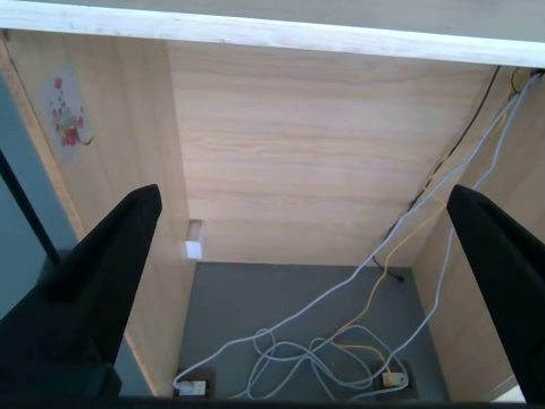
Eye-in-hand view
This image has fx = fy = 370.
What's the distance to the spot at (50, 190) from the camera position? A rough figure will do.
~37 cm.

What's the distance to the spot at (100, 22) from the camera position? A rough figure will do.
~25 cm.

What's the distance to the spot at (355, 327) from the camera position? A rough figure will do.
~107 cm.

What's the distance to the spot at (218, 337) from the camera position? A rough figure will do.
~103 cm.

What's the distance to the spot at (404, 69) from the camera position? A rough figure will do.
~76 cm.

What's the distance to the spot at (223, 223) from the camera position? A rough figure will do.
~106 cm.

